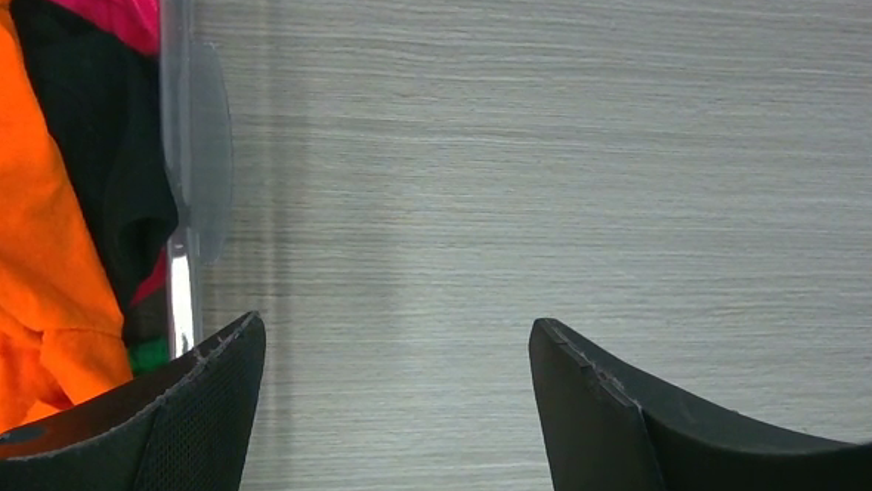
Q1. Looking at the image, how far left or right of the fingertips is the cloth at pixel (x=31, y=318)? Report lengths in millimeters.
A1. left: 144

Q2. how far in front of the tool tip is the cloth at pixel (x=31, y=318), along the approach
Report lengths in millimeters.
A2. 44

